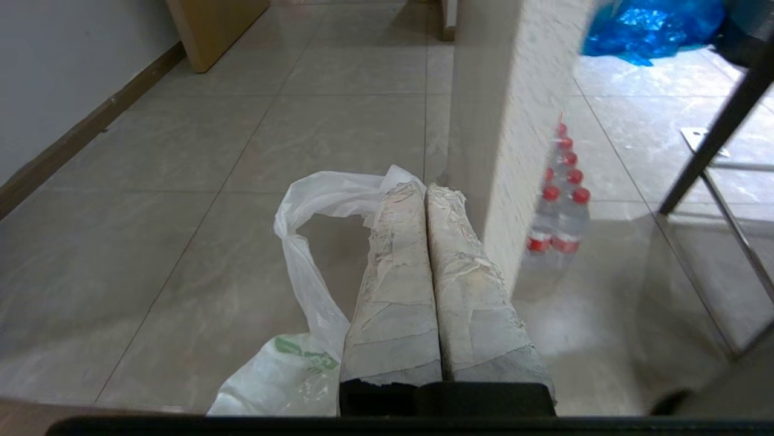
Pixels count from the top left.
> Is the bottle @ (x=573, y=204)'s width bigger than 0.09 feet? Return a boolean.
true
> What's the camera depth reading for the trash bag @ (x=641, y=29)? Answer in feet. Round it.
approx. 6 feet
